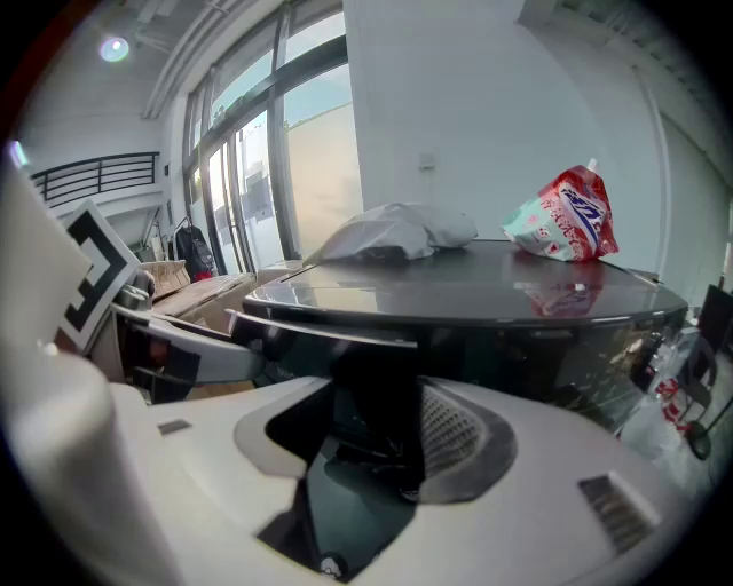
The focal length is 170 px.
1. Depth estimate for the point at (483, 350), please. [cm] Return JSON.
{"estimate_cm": 9.1}
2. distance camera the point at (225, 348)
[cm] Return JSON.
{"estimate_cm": 9.8}
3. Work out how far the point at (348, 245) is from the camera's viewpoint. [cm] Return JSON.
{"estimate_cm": 28.7}
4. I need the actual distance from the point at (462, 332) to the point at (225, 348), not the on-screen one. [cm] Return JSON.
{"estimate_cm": 16.0}
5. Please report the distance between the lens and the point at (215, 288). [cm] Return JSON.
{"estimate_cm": 42.9}
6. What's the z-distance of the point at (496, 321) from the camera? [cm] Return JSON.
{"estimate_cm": 8.8}
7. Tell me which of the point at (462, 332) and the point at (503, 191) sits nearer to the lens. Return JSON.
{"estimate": "point at (462, 332)"}
